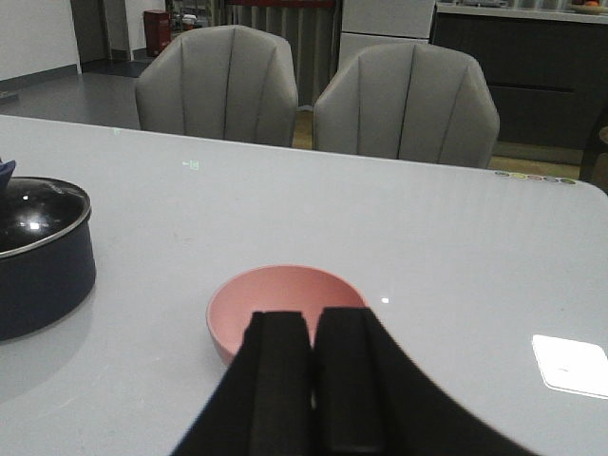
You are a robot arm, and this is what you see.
the spot at (275, 126) depth estimate: 1343 mm
Distance (the spot at (166, 52), the spot at (474, 225)): 1076 mm
measured depth of the spot at (323, 162): 882 mm
